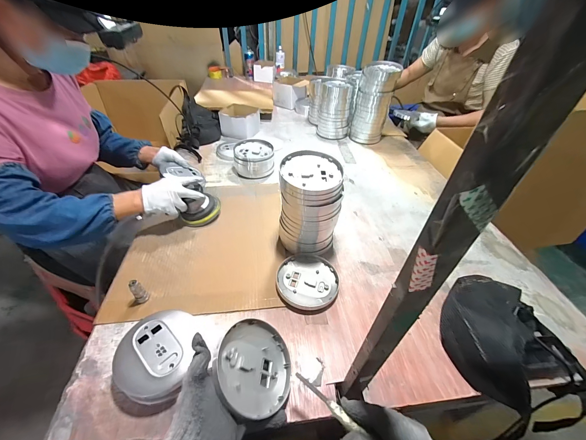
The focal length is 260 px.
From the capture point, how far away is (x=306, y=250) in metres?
0.63

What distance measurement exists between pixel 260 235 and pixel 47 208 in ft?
1.42

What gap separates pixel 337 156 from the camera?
39.56 inches

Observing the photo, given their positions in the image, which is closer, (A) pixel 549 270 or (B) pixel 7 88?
(B) pixel 7 88

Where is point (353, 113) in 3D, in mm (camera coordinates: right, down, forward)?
(242, -428, 1048)

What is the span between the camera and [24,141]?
0.53 metres

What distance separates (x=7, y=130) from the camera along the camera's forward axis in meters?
0.50

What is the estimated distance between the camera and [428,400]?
1.395 ft

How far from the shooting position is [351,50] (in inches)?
67.38

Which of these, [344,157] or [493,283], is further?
[344,157]

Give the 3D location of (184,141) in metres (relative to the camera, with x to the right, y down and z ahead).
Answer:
(-0.413, -0.299, 0.988)

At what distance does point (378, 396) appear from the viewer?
424mm

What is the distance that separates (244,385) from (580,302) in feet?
5.73

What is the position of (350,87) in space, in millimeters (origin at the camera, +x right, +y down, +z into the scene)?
(218, -506, 996)

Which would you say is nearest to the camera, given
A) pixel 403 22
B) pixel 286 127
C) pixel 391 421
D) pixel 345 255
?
pixel 391 421

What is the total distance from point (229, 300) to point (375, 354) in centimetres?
33.0

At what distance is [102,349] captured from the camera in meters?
0.46

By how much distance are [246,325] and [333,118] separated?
0.90 m

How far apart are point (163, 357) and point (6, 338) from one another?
108.9 cm

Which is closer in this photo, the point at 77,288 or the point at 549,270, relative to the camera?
the point at 77,288

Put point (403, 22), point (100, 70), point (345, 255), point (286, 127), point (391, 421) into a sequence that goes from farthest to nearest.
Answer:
1. point (403, 22)
2. point (100, 70)
3. point (286, 127)
4. point (345, 255)
5. point (391, 421)

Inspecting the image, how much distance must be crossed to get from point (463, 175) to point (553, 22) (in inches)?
2.88

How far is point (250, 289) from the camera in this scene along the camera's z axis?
0.57 meters
